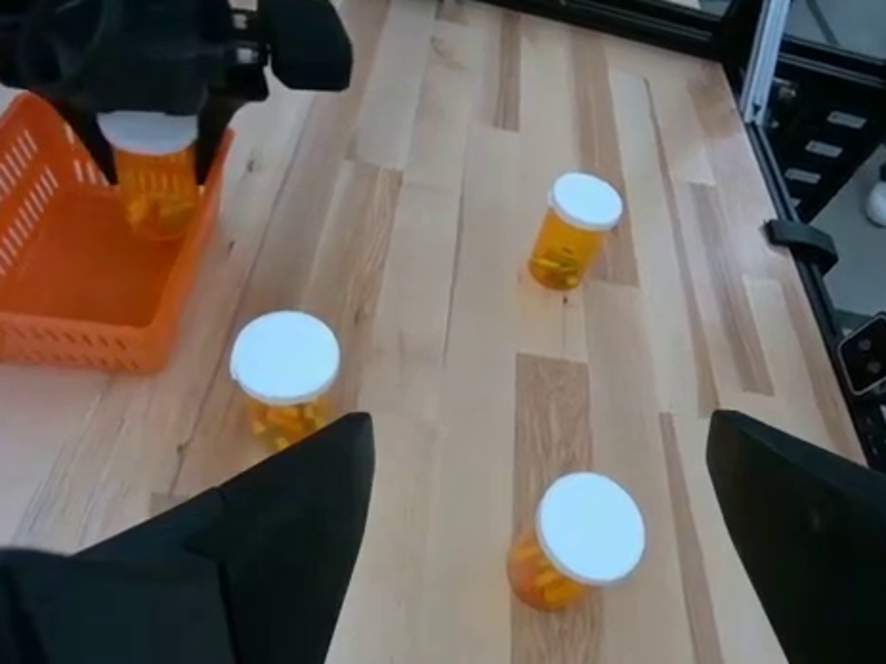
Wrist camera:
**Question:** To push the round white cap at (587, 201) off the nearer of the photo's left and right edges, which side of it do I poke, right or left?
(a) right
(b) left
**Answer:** b

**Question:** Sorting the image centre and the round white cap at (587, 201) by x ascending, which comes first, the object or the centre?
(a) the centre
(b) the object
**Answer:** a

